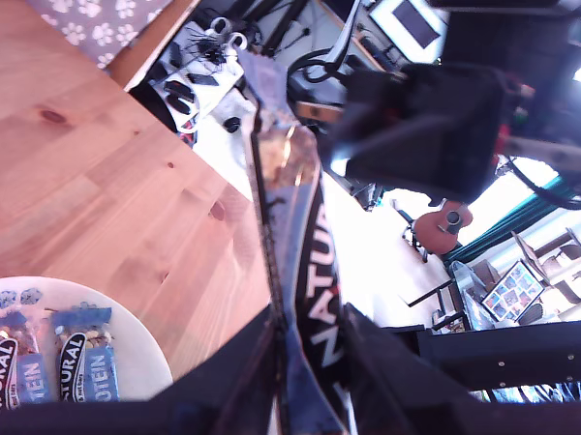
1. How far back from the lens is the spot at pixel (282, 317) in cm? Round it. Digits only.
11
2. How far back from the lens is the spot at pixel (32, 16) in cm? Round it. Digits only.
60
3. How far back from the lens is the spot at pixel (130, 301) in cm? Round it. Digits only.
43
